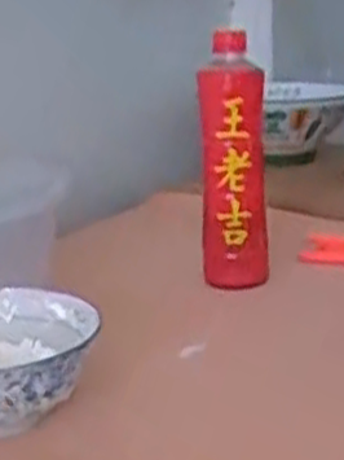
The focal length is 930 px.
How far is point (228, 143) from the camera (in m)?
0.829
